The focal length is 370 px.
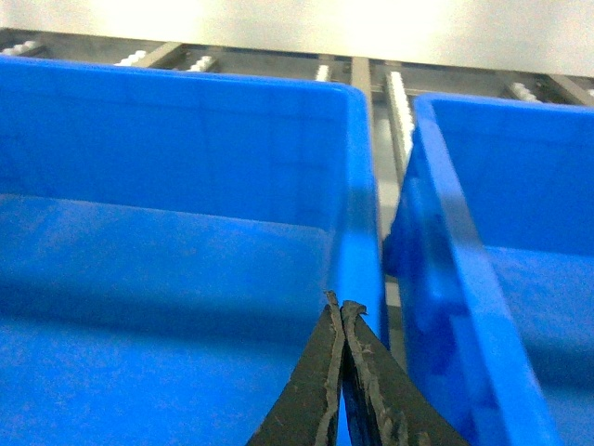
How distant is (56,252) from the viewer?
0.378m

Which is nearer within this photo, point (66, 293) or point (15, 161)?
point (66, 293)

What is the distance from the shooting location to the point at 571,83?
861 millimetres

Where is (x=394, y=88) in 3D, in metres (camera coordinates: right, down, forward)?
(0.206, -0.309, 0.814)

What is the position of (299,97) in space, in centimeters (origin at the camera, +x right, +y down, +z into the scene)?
(-0.2, -11.4, 31.9)

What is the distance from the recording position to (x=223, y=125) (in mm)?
344

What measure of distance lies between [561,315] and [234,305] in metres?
0.311

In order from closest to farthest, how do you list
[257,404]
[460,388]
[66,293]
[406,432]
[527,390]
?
[406,432] < [527,390] < [460,388] < [257,404] < [66,293]

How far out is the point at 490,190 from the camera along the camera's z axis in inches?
14.05

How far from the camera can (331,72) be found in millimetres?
908

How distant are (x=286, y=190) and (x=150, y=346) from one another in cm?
19.3

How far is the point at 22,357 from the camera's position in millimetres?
296

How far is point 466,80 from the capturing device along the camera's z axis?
0.933 m

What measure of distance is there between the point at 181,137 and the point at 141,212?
0.117 metres

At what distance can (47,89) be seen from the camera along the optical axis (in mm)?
342

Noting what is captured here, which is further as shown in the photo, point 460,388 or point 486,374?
point 460,388

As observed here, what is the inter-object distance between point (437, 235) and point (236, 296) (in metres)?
0.211

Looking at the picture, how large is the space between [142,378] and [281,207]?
0.208 metres

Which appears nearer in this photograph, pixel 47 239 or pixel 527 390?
pixel 527 390

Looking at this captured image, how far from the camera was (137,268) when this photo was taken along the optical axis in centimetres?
36.9

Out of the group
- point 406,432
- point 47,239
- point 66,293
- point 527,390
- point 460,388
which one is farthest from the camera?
point 47,239

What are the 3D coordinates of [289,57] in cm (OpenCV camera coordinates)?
(-3.2, -43.2, 92.7)

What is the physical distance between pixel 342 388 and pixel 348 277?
0.073 m
